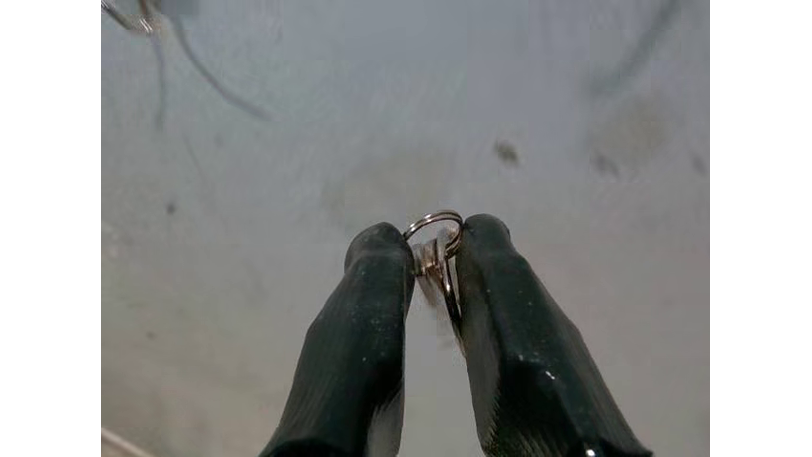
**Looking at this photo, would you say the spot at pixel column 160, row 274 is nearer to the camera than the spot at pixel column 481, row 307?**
Nope

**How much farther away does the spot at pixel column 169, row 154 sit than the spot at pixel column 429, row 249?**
Approx. 11.7 cm

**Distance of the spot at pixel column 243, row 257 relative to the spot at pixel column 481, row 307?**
Approx. 22.3 cm

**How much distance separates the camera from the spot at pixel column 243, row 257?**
Approx. 25.8 cm

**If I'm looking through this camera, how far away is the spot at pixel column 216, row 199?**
Approx. 23.6 cm

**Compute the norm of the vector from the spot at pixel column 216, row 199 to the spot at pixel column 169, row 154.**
Approx. 3.7 cm

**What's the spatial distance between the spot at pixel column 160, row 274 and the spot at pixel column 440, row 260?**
Approx. 30.8 cm

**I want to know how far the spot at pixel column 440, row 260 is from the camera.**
Approx. 10.2 cm

